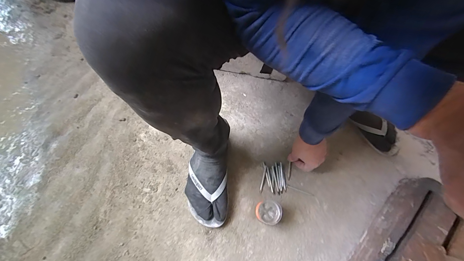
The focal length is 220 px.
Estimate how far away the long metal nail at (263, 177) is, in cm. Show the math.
Opposite edges: (264, 162), (260, 193)
Physical size ≈ 8.4 cm
Size in the image = √((264 − 260)² + (193 − 162)²) = 31 px
Distance from the camera = focal length × physical size ÷ size in the image = 220 × 8.4 ÷ 31 = 59.6 cm
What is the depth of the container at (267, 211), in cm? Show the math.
Opposite edges: (255, 212), (282, 212)
Physical size ≈ 6.6 cm
Size in the image = 282 − 255 = 27 px
Distance from the camera = focal length × physical size ÷ size in the image = 220 × 6.6 ÷ 27 = 53.8 cm
